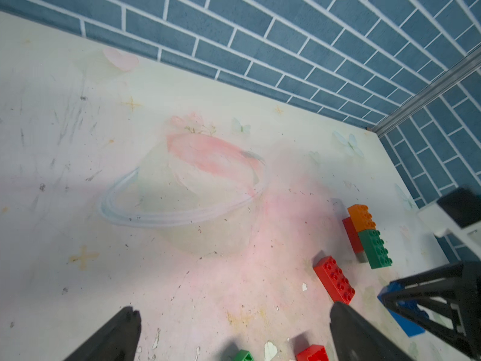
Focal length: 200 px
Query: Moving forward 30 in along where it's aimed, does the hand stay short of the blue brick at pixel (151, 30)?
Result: No.
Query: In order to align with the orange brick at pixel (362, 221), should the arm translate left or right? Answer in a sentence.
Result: Pretty sure it's right.
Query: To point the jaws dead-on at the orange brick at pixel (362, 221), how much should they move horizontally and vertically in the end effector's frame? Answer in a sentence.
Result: Go 9.4 in right and 4.9 in down.
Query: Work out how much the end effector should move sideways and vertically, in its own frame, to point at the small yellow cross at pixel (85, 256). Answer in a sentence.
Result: Move 5.9 in left and 2.2 in down.
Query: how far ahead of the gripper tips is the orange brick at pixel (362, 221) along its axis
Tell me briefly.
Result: Estimated 9.9 in.
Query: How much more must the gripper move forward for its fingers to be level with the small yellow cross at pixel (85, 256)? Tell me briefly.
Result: Something like 3.6 in.
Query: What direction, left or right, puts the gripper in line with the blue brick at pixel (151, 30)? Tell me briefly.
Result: Should be left.
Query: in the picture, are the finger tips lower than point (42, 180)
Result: Yes.
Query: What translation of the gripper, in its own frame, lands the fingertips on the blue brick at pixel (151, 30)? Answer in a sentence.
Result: It's 5.7 in left, 6.5 in up and 14.8 in forward.
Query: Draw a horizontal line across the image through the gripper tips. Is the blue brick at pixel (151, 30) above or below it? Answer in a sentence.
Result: The blue brick at pixel (151, 30) appears above the gripper tips in the image.
